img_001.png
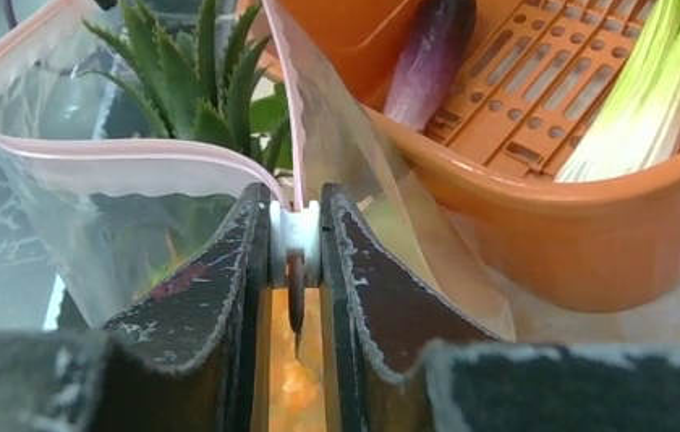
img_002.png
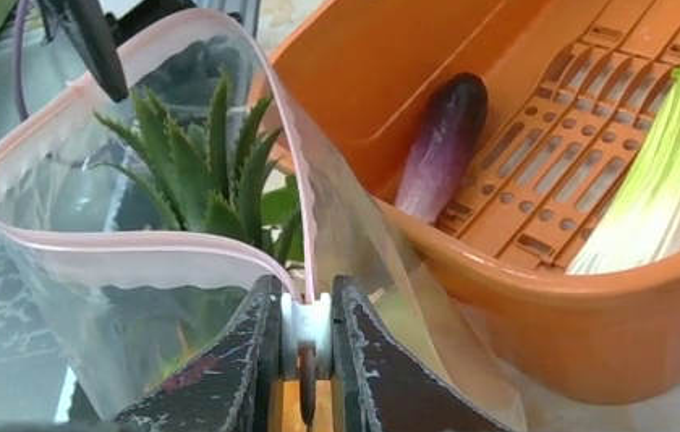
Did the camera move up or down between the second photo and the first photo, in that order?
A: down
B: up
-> A
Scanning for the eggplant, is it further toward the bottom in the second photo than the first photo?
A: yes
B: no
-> A
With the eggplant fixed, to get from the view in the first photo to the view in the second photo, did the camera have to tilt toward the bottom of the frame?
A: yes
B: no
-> B
